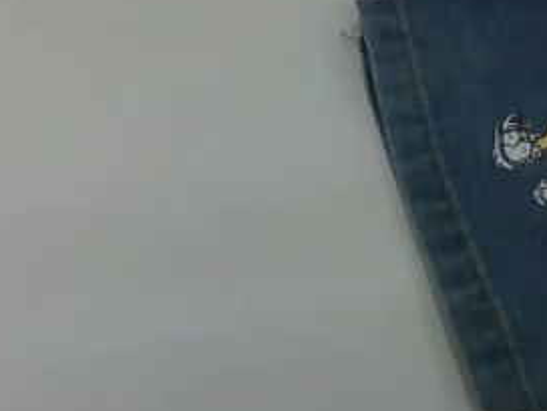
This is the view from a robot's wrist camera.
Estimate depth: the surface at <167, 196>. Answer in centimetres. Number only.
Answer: 43.3
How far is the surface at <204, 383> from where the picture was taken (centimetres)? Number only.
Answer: 39.0
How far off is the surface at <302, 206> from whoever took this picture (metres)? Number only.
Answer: 0.422
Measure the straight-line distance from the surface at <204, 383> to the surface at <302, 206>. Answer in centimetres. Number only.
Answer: 7.2
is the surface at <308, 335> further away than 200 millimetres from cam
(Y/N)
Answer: Y
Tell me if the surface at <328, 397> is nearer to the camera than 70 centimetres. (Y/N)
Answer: Y
